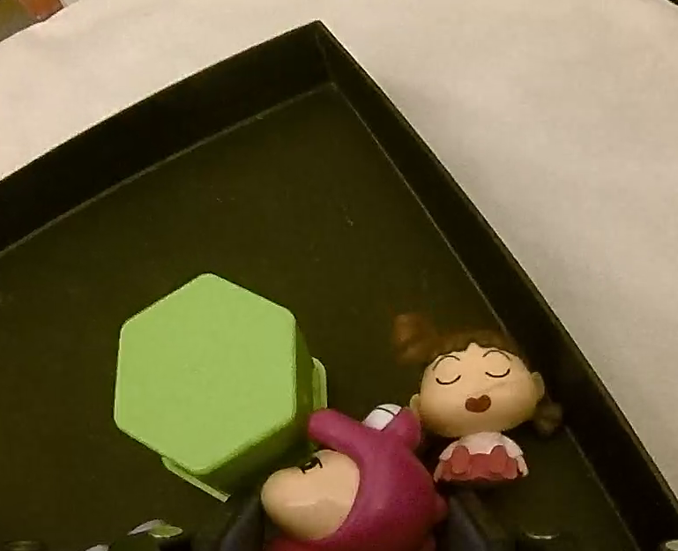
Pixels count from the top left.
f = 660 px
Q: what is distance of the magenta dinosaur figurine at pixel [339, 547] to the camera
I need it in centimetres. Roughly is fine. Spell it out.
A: Twelve centimetres.
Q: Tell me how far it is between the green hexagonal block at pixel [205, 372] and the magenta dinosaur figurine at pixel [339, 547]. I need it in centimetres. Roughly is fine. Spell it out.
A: Five centimetres.
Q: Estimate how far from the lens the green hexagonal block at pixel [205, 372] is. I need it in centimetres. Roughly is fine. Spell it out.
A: Fifteen centimetres.
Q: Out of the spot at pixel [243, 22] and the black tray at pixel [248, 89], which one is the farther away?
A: The spot at pixel [243, 22].
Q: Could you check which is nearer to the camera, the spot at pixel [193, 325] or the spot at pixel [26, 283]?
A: The spot at pixel [193, 325].
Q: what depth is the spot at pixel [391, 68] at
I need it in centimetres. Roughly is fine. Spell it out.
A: Thirty centimetres.
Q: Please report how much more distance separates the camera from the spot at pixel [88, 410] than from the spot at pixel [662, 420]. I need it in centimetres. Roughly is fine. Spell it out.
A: Five centimetres.
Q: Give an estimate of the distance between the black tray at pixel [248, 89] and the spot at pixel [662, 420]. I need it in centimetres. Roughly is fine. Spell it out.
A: Twenty-two centimetres.
